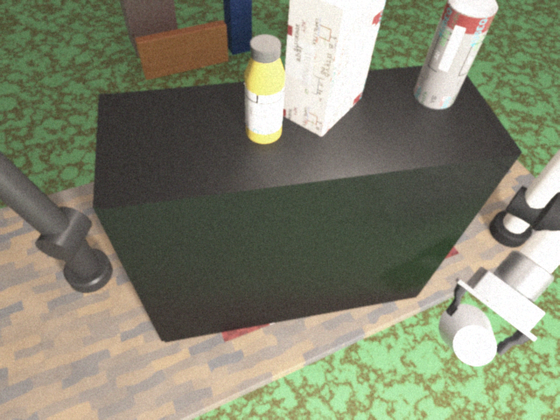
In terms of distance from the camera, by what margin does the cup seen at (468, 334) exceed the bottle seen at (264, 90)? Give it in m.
0.127 m
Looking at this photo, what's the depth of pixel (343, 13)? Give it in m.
0.394 m
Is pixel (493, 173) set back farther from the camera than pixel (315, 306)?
no
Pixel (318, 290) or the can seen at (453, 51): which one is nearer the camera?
the can seen at (453, 51)
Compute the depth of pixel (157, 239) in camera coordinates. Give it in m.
0.508 m
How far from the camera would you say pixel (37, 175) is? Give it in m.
1.956 m
